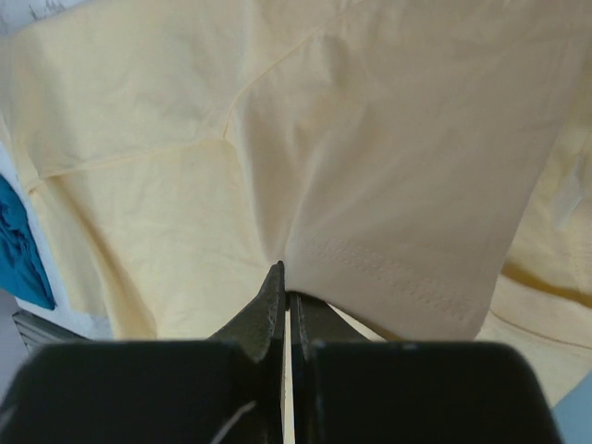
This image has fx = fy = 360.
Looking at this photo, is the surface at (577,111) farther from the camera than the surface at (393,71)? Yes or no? no
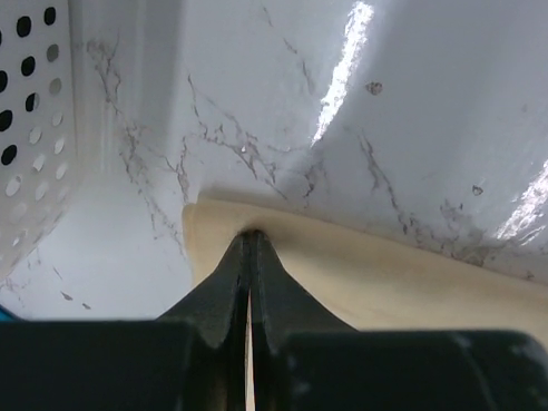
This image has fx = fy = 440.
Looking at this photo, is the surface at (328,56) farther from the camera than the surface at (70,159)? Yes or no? no
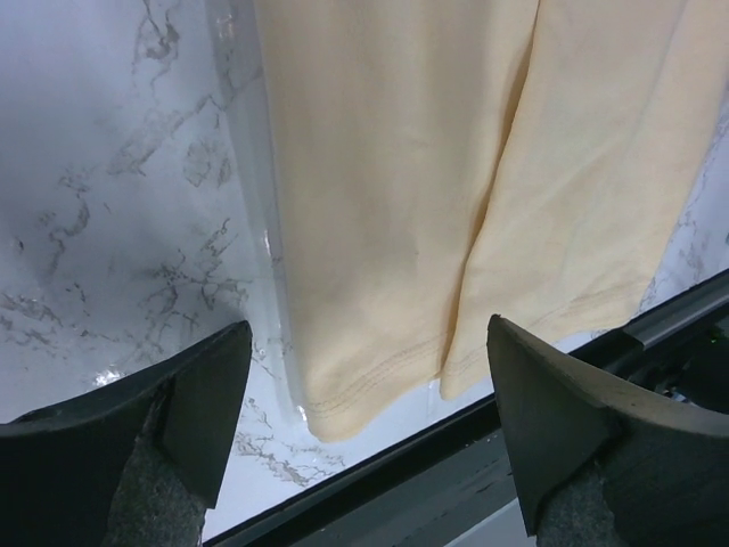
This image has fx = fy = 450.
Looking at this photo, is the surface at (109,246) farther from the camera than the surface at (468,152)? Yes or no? no
